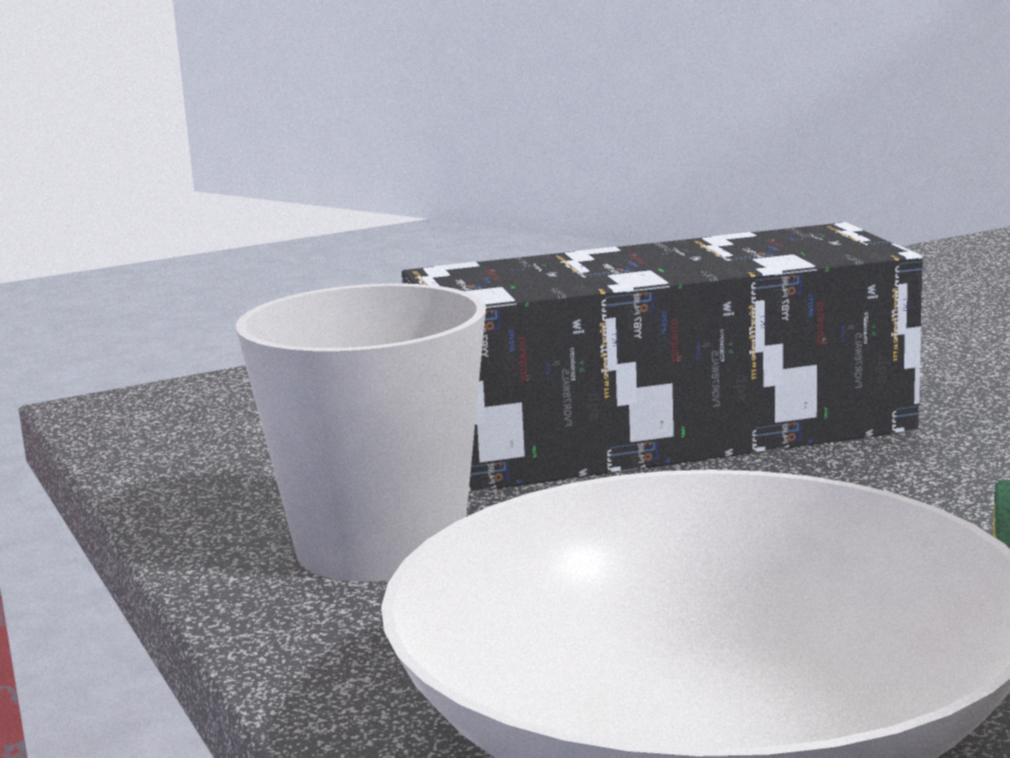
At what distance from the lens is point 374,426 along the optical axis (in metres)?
0.523

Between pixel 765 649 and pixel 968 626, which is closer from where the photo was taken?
pixel 968 626

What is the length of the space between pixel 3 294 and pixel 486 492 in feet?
13.838

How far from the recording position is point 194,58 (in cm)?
577.8

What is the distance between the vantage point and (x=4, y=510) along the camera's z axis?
2970 mm

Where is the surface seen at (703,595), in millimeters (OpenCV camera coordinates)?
(61, 66, 494)

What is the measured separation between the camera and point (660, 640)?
19.07 inches

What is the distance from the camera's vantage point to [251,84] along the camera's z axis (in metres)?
5.630

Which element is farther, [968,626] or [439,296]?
[439,296]

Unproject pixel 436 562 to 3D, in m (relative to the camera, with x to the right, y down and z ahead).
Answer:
(-0.020, 0.052, 0.464)

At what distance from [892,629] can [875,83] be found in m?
3.886

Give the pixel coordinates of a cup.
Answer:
(367, 417)

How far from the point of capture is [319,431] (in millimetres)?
526

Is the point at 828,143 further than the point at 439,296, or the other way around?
the point at 828,143

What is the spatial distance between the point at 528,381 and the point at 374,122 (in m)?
4.791

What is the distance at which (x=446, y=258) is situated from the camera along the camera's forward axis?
4725 millimetres

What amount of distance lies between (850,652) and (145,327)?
3.842 meters

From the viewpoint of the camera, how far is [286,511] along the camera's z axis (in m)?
0.559

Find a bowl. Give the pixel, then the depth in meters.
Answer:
(707,621), 0.488 meters
